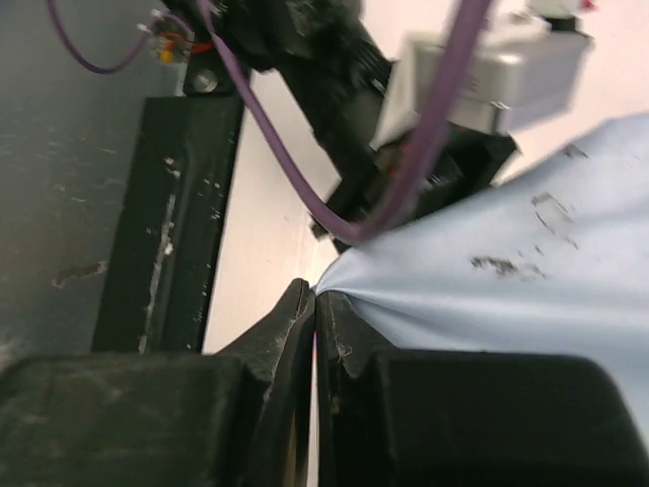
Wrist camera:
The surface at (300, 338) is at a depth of 8.9cm.
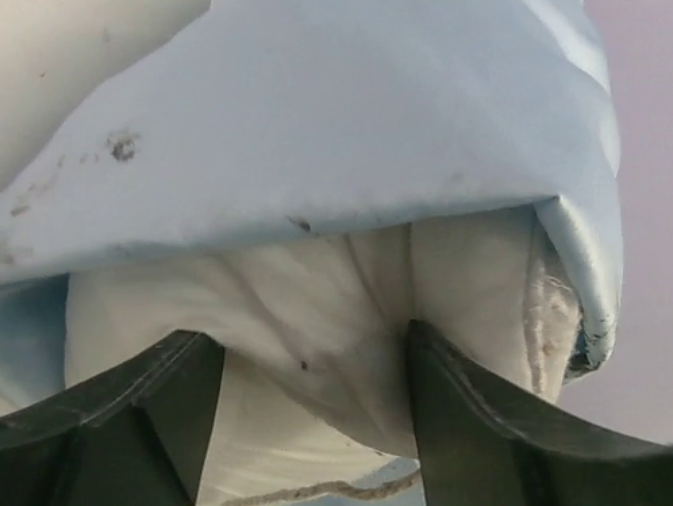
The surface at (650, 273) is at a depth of 67.3cm.
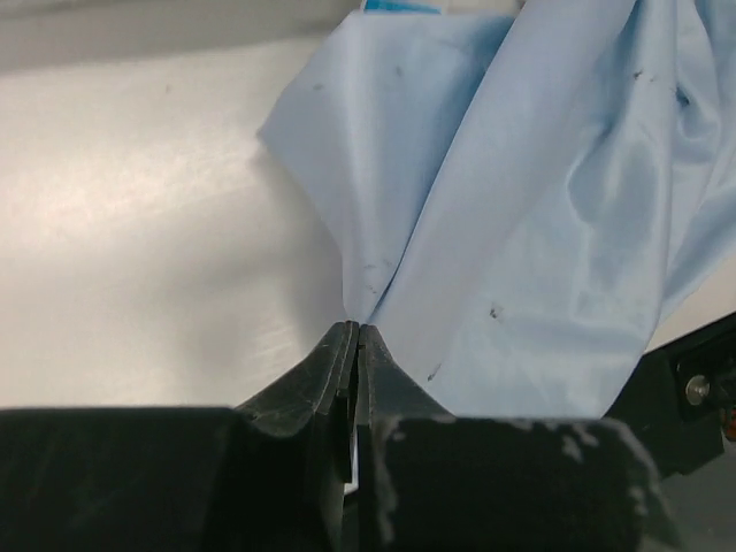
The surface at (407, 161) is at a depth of 23.9cm.
